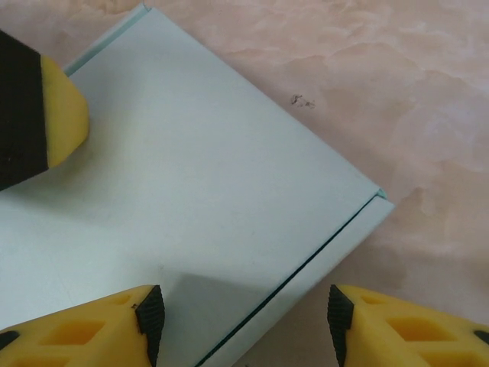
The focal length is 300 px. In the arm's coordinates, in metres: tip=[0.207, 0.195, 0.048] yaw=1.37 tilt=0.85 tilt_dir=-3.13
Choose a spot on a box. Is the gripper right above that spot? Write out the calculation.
Box: pixel (197, 191)
Spot straight below the gripper: (248, 300)
Gap right in the image ≈ -0.018 m
Gap up in the image ≈ 0.038 m
Image right, in the arm's axes = (cos(yaw), sin(yaw)) = (cos(1.37), sin(1.37)) = (0.199, 0.980)
Image up, in the arm's axes = (-sin(yaw), cos(yaw)) = (-0.980, 0.199)
Move = gap right × image right + gap up × image up = -0.018 × (0.199, 0.980) + 0.038 × (-0.980, 0.199) = (-0.041, -0.010) m
Target = tip + move = (0.207, 0.195) + (-0.041, -0.010) = (0.166, 0.185) m
Length of the move = √((-0.041)² + (-0.010)²) = 0.042 m
Lined up (within 0.02 m)? 0.042 ≥ 0.02, so no
